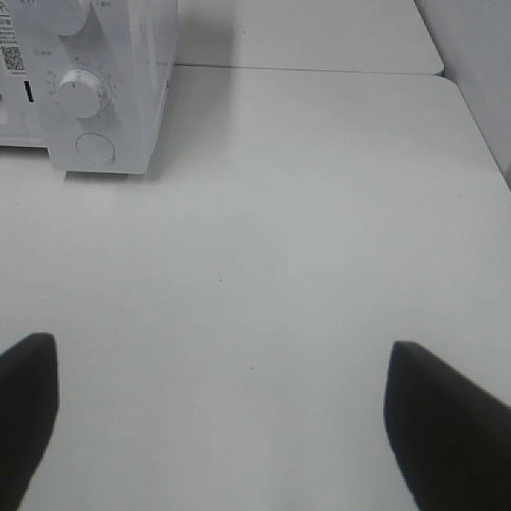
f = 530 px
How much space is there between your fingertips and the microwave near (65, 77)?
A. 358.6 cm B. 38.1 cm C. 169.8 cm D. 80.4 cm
B. 38.1 cm
